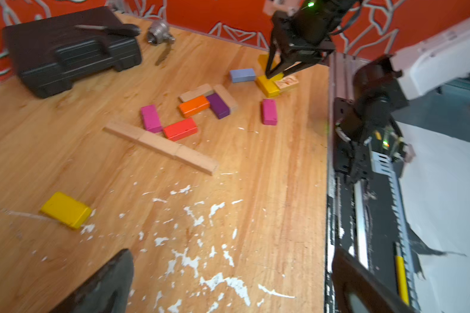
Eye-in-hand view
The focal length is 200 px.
**depth from camera for the purple block at (152,124)
Use cm. Tell me briefly.**
39.3 cm, roughly.

**Do we move right or left to line up with the orange block at (196,105)? Answer in a sentence.**
I'd say left.

**Is the purple block at (152,124) to the gripper's left or to its right? Answer in a sentence.**
For the purple block at (152,124), it's left.

**How big is the sideways gap from the hand to the red block at (182,129), and which way? Use cm. Tell me briefly.**
Should be 9.8 cm to the left.

**The yellow block at (62,208) is on the left or the right of the end effector? Tell me briefly.**
Easy: left.

**How much approach distance remains between the fingertips and the orange block at (196,105)? Use cm. Answer in a sentence.**
It's 35.7 cm.

